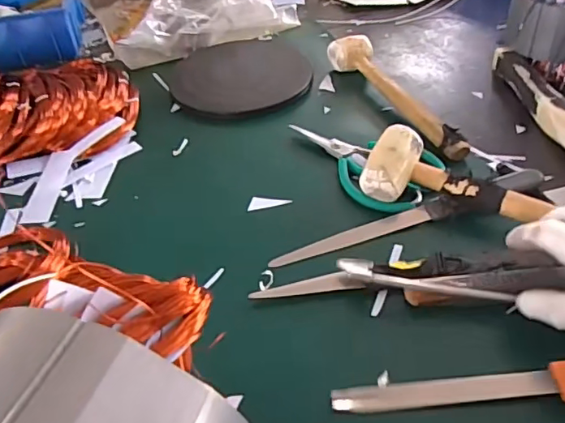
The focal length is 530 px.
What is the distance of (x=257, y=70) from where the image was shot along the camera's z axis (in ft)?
2.498

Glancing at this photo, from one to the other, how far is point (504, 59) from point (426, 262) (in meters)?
0.406

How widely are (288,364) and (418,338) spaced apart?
0.100 m

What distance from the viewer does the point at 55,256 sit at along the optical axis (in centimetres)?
50.1

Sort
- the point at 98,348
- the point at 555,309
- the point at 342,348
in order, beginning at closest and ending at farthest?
1. the point at 98,348
2. the point at 555,309
3. the point at 342,348

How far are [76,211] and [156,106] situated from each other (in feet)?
0.661

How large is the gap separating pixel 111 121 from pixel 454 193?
1.399 ft

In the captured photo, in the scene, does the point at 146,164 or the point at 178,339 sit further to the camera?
the point at 146,164

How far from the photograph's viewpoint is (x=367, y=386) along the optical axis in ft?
1.265

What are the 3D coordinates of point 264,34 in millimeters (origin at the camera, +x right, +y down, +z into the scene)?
(-29, -283, 836)

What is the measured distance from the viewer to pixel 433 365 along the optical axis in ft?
1.296

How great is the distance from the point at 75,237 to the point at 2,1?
615 mm

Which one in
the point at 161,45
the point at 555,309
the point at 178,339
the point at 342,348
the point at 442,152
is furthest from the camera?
the point at 161,45

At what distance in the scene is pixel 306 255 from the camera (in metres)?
0.496

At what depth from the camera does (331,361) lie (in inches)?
15.81

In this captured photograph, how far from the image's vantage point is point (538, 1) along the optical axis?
674 mm

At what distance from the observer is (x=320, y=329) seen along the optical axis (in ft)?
1.404

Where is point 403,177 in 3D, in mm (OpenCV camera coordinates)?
(115, -33, 509)

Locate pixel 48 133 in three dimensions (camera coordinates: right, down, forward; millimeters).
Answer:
(-283, -95, 633)

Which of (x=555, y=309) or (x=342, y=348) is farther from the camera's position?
(x=342, y=348)

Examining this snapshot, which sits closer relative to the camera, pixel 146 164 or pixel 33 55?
pixel 146 164

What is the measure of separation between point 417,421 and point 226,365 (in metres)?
0.136

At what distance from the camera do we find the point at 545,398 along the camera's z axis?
374 mm
